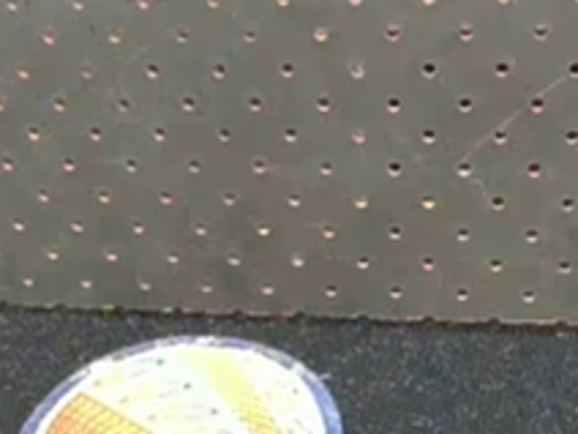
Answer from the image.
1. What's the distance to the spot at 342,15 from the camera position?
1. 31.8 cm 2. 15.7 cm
1
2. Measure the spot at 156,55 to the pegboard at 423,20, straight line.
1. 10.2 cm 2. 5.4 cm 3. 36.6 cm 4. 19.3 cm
1
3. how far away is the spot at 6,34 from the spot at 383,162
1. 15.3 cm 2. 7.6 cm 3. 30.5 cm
1
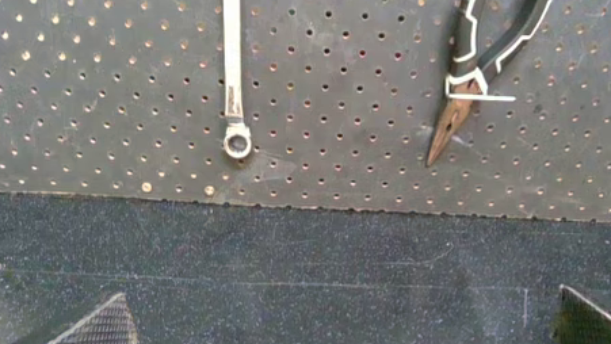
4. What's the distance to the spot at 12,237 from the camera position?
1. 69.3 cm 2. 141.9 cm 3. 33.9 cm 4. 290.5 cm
3
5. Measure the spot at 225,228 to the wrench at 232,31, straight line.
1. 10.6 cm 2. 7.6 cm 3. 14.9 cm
3
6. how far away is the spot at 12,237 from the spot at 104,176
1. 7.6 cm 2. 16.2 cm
1
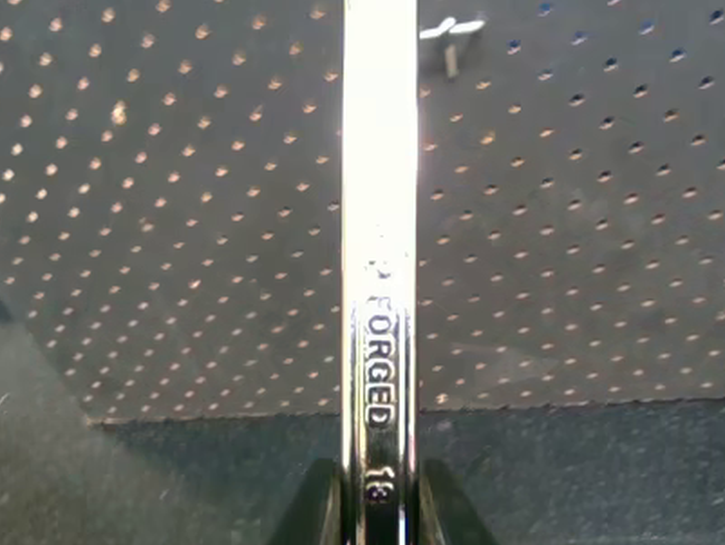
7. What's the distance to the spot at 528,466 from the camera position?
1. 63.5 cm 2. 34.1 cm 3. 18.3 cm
2
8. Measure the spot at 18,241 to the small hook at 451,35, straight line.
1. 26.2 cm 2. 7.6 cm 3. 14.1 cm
1
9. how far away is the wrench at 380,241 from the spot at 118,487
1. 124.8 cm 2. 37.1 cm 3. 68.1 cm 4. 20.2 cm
2
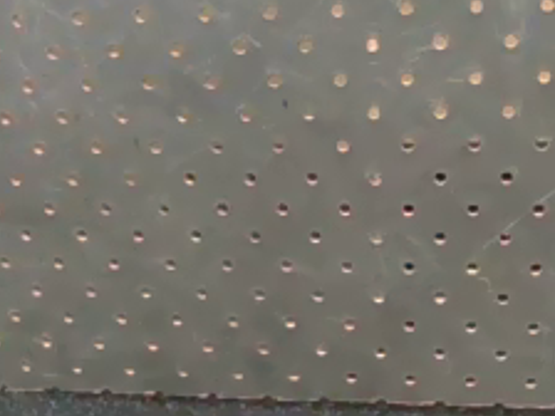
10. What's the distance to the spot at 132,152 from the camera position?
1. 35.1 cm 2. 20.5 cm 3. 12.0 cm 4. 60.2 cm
1
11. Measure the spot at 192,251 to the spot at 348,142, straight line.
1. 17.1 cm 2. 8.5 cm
2
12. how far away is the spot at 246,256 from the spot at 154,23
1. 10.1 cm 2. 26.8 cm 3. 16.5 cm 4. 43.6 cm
1
